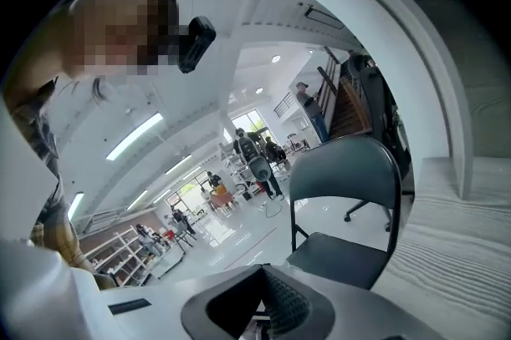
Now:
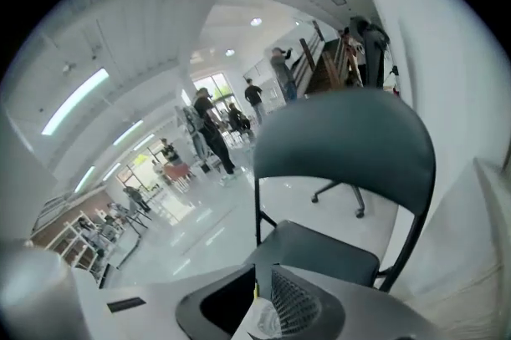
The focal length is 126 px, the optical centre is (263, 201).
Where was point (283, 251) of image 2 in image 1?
[311, 256]
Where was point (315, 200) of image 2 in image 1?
[348, 219]
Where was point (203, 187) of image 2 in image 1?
[244, 213]
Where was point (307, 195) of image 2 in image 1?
[341, 215]
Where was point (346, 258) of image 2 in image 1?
[361, 256]
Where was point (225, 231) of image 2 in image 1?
[265, 250]
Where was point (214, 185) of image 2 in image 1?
[254, 210]
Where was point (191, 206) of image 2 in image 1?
[233, 230]
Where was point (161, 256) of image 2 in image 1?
[204, 270]
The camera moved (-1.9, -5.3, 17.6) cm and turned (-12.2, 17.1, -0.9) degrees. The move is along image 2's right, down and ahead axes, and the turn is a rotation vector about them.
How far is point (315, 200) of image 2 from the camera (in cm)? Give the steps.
Same point in image 1: (348, 219)
Lens distortion: too large to triangulate
Depth by eye ≈ 103.4 cm
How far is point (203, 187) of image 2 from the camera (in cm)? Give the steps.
Same point in image 1: (244, 213)
Lens distortion: small
Without the rotation = (244, 213) rotated by (12.2, -17.1, 0.9) degrees = (202, 185)
Disparity in y = 185 - 187 = -2 px, too small to triangulate
Depth by eye ≈ 257.1 cm
